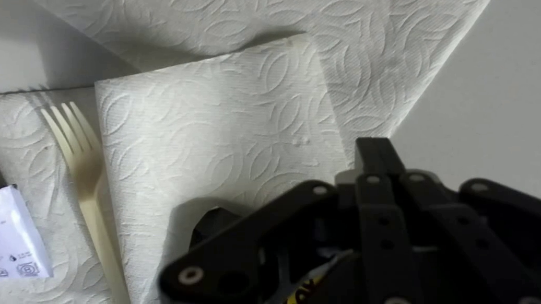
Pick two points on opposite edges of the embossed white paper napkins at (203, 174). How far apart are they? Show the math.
True span ≈ 14.4 cm
Opposite edges: (112, 196), (342, 142)
Span in pixels = √((342 - 112)² + (196 - 142)²) = 236 px
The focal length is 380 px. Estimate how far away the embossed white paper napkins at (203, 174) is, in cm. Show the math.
Distance = focal length · true span / span in pixels = 380 · 14.4 / 236 = 23.2 cm
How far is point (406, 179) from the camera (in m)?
0.128
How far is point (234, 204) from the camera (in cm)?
25.4
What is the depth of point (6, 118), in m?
0.252
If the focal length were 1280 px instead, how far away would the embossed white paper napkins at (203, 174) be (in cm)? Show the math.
Distance = focal length · true span / span in pixels = 1280 · 14.4 / 236 = 78.1 cm
